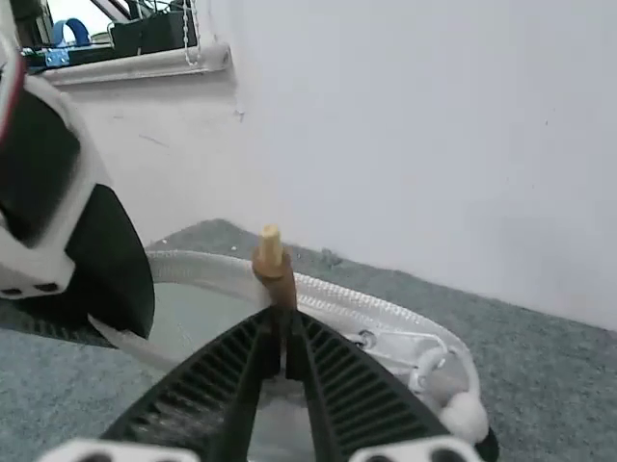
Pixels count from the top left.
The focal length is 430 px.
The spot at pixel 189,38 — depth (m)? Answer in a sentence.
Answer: The camera sees the spot at pixel 189,38 at a depth of 0.597 metres.
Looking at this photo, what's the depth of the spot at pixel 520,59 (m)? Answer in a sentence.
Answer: The image puts the spot at pixel 520,59 at a depth of 0.354 metres.
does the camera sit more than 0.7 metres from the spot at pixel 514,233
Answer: Nope
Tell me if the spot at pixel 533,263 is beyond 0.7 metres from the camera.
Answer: Nope
